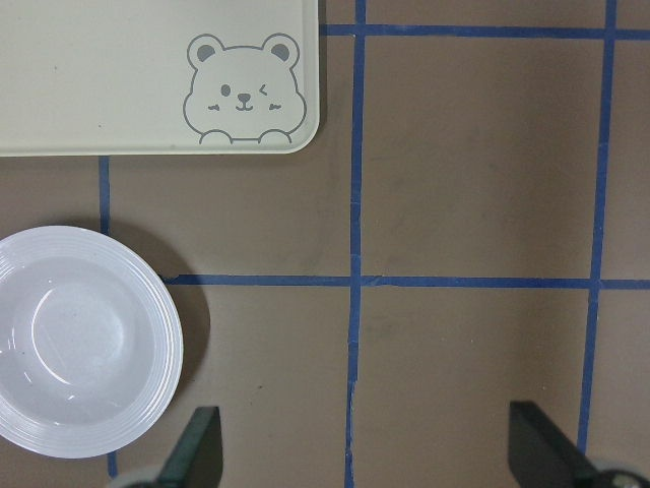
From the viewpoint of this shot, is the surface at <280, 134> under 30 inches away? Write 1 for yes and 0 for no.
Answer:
1
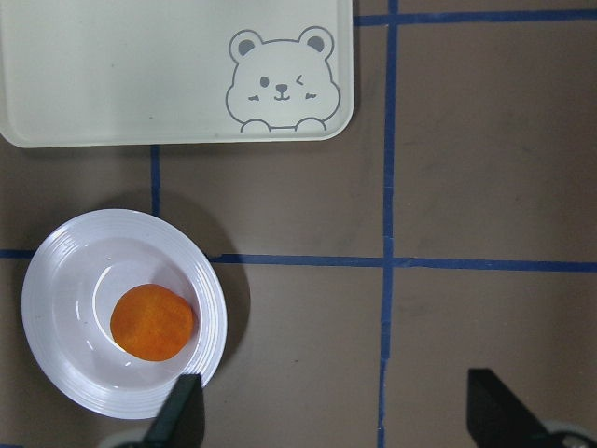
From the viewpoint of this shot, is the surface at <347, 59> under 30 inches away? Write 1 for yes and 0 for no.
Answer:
1
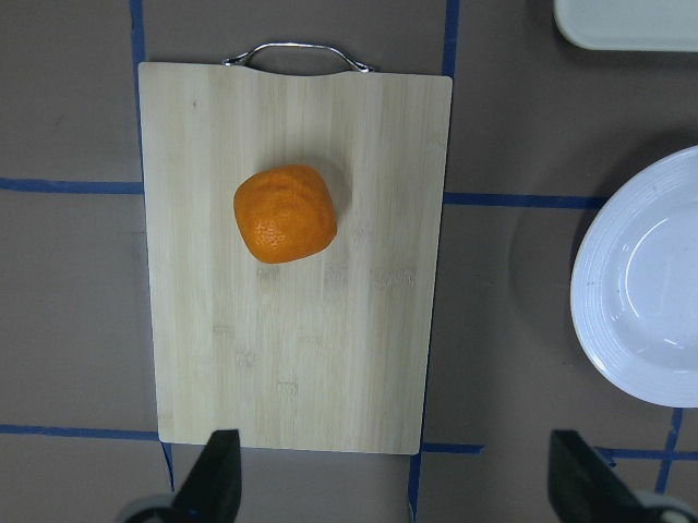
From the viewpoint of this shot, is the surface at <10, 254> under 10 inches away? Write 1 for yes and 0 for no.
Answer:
0
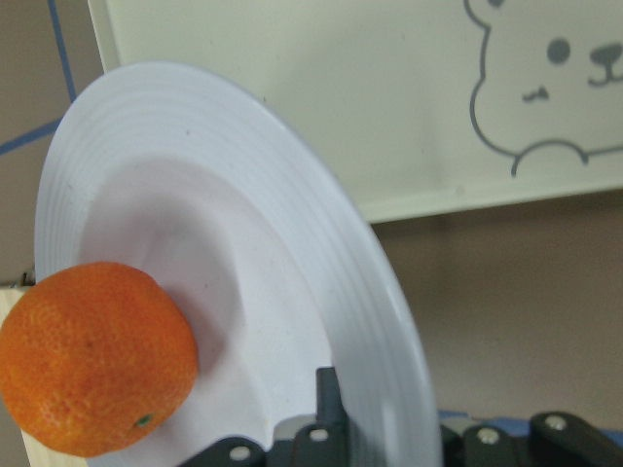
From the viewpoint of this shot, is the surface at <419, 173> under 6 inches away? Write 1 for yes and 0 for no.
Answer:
0
